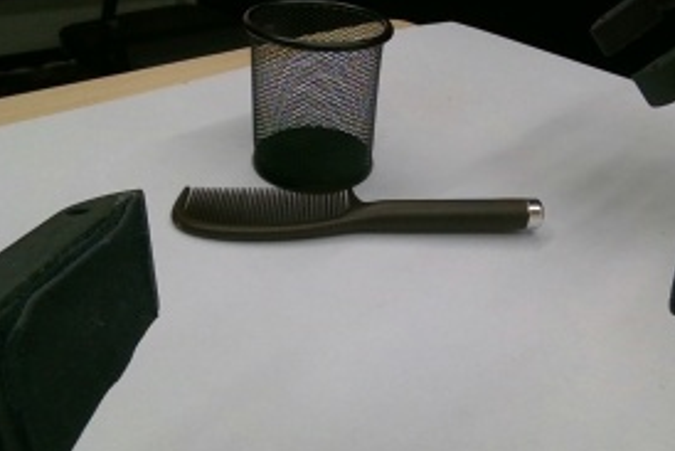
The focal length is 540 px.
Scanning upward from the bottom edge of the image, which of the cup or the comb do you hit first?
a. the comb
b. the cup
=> a.
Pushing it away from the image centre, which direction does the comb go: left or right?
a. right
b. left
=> b.
